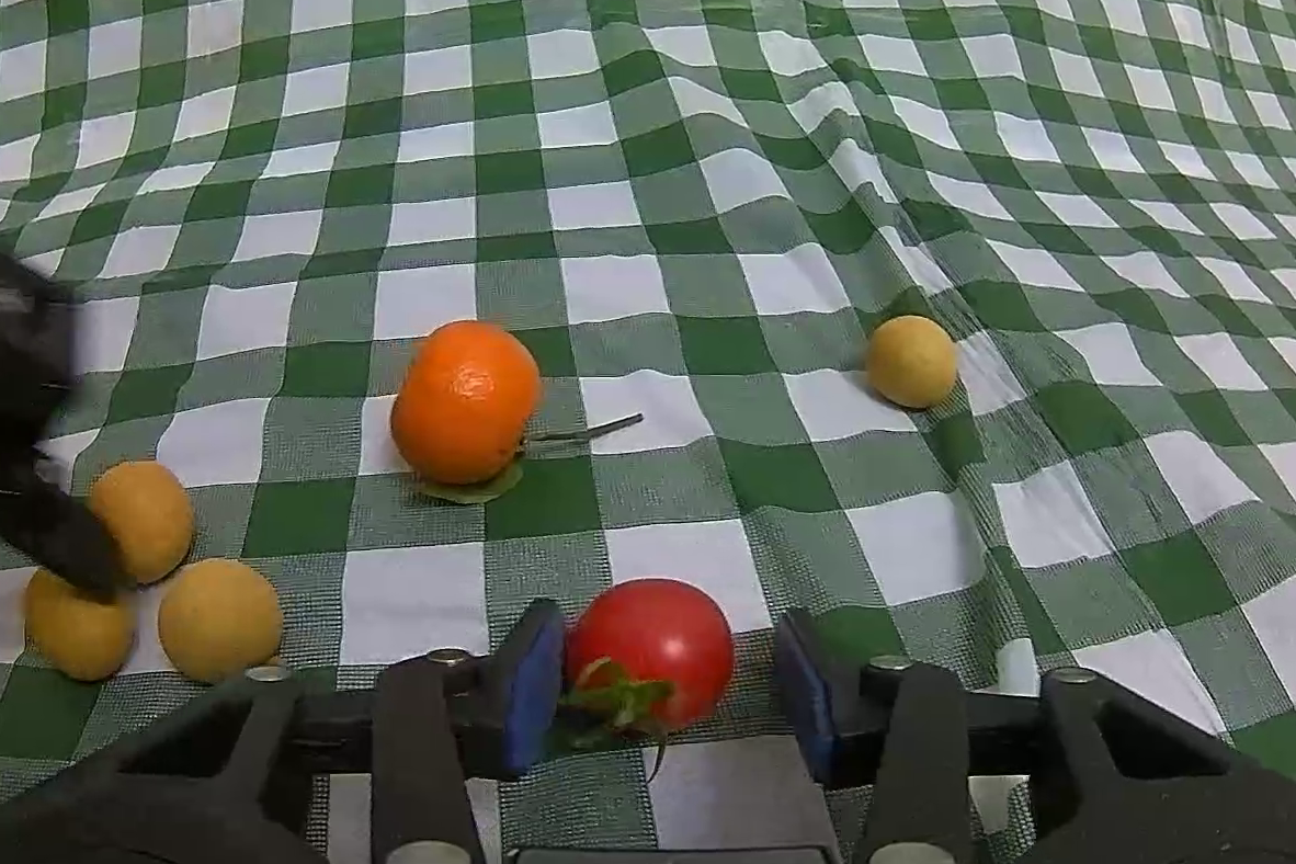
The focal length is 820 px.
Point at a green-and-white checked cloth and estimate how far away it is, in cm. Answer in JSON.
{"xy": [671, 42], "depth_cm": 37.1}
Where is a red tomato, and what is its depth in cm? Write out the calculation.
Position in the image: (666, 631)
Edge pixels: (582, 615), (729, 679)
Size in pixels = √((729 - 582)² + (679 - 615)²) = 160 px
True size ≈ 2.7 cm
Distance from the camera = focal length · true size / size in pixels = 820 · 2.7 / 160 = 13.8 cm
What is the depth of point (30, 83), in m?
0.31
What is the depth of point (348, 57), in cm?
35.5
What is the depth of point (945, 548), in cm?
18.4
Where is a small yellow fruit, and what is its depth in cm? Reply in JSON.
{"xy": [220, 621], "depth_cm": 14.1}
